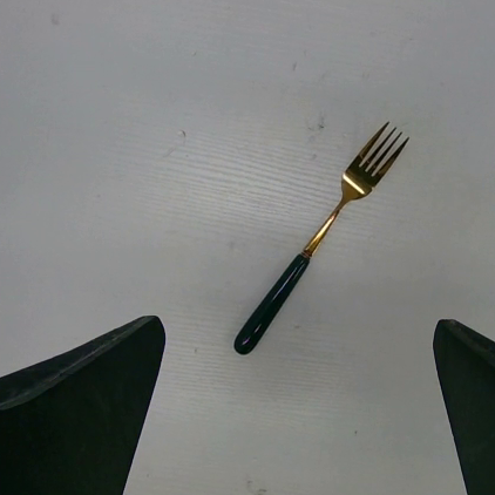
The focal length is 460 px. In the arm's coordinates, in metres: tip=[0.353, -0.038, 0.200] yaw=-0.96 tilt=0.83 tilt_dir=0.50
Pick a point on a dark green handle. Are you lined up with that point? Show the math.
Dark green handle: at (258, 323)
Where the gripper would land if it went straight down: (280, 285)
Gap right in the image ≈ -0.016 m
Gap up in the image ≈ -0.027 m
Image right, in the arm's axes = (cos(yaw), sin(yaw)) = (cos(-0.96), sin(-0.96)) = (0.574, -0.819)
Image up, in the arm's axes = (-sin(yaw), cos(yaw)) = (0.819, 0.574)
Move = gap right × image right + gap up × image up = -0.016 × (0.574, -0.819) + (-0.027) × (0.819, 0.574) = (-0.031, -0.002) m
New position = tip + move = (0.353, -0.038) + (-0.031, -0.002) = (0.322, -0.040) m
Distance to move = √((-0.031)² + (-0.002)²) = 0.031 m
Lined up (within 0.02 m)? 0.031 ≥ 0.02, so no
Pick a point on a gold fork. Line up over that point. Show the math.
Gold fork: at (371, 164)
Where the gripper would land if it went straight down: (280, 285)
Gap right in the image ≈ 0.064 m
Gap up in the image ≈ 0.085 m
Image right, in the arm's axes = (cos(yaw), sin(yaw)) = (cos(-0.96), sin(-0.96)) = (0.574, -0.819)
Image up, in the arm's axes = (-sin(yaw), cos(yaw)) = (0.819, 0.574)
Move = gap right × image right + gap up × image up = 0.064 × (0.574, -0.819) + 0.085 × (0.819, 0.574) = (0.106, -0.004) m
New position = tip + move = (0.353, -0.038) + (0.106, -0.004) = (0.459, -0.042) m
Distance to move = √(0.106² + (-0.004)²) = 0.106 m
Lined up already (within 0.02 m)? 0.106 ≥ 0.02, so no
